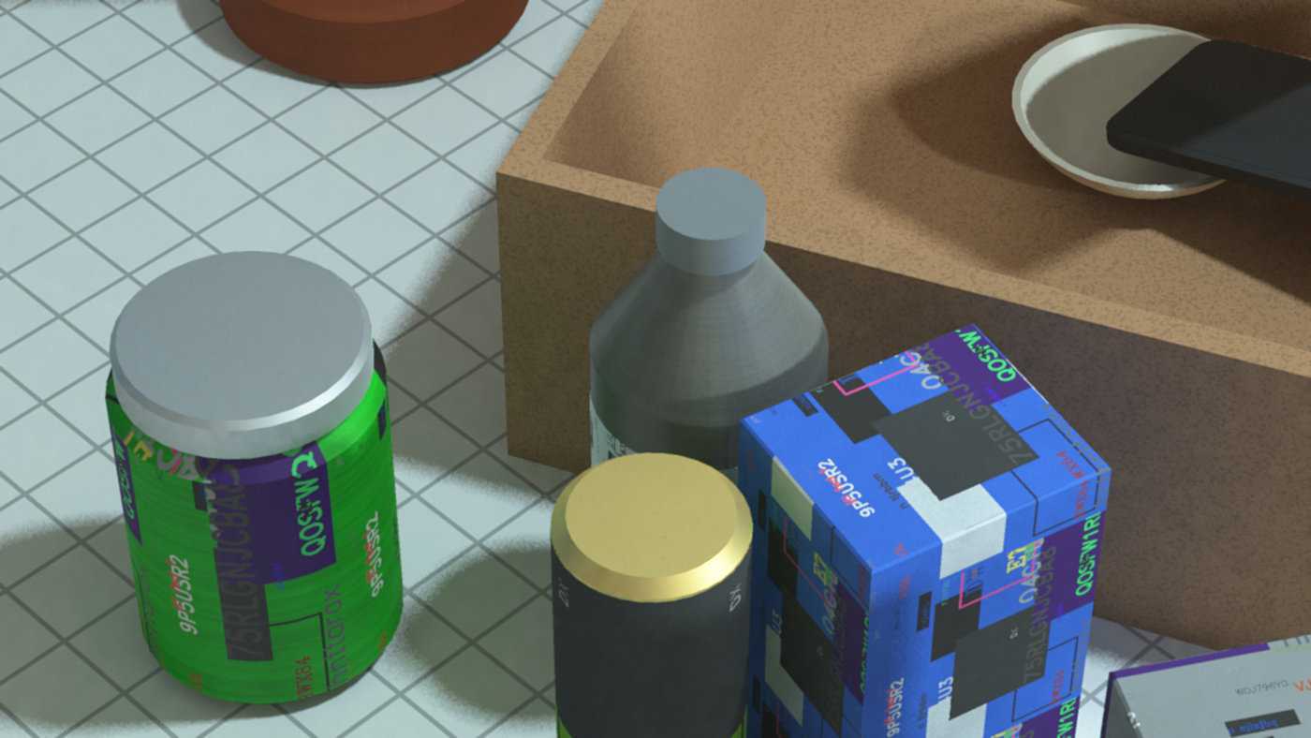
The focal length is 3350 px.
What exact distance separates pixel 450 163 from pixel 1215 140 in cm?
26.7

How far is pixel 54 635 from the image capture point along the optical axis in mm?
1024

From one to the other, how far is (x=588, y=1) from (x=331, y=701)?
1.148 ft

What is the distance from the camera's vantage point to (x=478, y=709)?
1.003 m

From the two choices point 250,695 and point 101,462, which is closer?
point 250,695

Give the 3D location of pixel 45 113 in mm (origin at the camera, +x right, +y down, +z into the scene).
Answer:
(-219, -92, 1205)

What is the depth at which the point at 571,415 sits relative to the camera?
1.056 m

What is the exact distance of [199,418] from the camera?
92.2 centimetres

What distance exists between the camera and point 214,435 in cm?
92.3

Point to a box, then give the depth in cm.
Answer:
(920,553), 86.9 cm

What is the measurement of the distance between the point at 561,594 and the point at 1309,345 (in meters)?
0.343

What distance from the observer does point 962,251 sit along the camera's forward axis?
1147mm

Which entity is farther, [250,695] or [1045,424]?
[250,695]

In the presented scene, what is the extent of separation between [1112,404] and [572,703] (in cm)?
18.5

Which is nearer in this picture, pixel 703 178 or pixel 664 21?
pixel 703 178

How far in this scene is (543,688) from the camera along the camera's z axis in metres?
1.009

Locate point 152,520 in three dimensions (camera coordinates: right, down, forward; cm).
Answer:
(-14.4, 4.3, 95.6)

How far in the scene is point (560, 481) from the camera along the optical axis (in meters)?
1.072
